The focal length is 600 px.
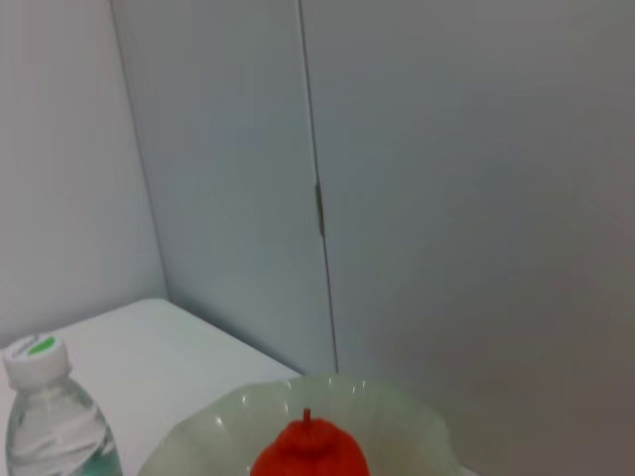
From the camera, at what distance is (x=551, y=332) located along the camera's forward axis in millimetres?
368

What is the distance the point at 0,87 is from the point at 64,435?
52.5 centimetres

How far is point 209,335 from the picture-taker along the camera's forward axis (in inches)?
28.77

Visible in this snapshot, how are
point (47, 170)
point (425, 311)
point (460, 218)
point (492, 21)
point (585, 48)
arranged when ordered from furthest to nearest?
point (47, 170) → point (425, 311) → point (460, 218) → point (492, 21) → point (585, 48)

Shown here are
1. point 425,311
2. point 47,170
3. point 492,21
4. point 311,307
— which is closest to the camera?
point 492,21

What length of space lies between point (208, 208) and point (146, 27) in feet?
0.724

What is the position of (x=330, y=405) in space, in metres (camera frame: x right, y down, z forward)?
(0.006, 0.136, 0.495)

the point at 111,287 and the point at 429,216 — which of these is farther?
the point at 111,287

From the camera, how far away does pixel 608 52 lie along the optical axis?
294 mm

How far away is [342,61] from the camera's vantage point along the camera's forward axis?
445 millimetres

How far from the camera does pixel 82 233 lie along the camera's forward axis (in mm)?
803

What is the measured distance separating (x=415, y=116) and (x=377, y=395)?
224mm

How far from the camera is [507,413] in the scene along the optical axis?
415 millimetres

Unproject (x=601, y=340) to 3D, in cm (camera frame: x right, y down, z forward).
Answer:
(15.7, 5.7, 34.3)

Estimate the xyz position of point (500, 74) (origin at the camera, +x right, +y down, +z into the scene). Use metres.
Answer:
(0.100, -0.094, 0.344)

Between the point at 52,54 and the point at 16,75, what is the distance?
50 mm

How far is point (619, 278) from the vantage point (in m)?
0.324

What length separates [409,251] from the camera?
1.464ft

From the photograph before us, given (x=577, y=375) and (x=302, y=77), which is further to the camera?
(x=302, y=77)

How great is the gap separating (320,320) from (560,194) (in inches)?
11.35

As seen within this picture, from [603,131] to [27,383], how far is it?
32.9 cm

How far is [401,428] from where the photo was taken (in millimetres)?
456

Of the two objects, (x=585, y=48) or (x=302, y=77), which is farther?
(x=302, y=77)
